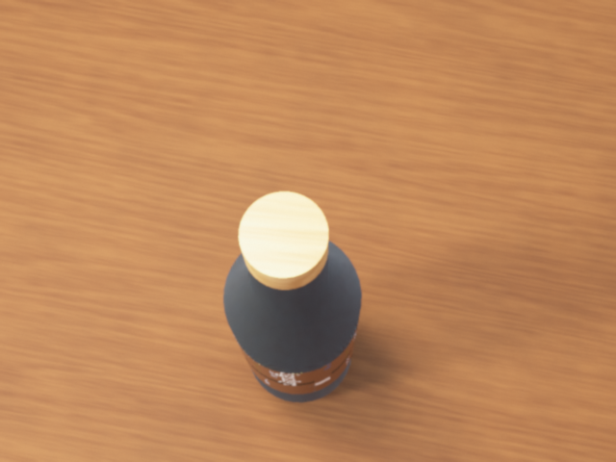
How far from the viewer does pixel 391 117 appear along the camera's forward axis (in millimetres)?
566

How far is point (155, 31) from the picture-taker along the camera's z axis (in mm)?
586

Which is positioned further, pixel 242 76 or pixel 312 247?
pixel 242 76

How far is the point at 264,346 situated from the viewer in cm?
37.5

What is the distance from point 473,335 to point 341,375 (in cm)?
8.8

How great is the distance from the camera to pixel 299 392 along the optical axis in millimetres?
469

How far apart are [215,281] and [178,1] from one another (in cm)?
19.1

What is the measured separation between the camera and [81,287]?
21.14 inches

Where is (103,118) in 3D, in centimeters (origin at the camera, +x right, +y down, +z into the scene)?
(-12.8, -7.0, 56.9)

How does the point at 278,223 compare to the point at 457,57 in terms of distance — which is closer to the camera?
the point at 278,223

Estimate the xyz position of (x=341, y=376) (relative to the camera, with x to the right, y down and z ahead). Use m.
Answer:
(0.018, 0.079, 0.493)

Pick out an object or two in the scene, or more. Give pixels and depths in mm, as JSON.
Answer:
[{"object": "bottle", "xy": [293, 299], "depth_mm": 331}]

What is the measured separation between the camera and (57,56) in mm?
582

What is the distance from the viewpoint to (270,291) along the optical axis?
323 mm

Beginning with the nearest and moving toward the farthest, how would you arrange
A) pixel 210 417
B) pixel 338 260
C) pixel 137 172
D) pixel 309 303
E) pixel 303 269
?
1. pixel 303 269
2. pixel 309 303
3. pixel 338 260
4. pixel 210 417
5. pixel 137 172

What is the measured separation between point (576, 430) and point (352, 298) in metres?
0.202

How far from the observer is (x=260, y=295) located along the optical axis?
1.112ft

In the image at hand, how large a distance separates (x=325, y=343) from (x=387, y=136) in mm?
218
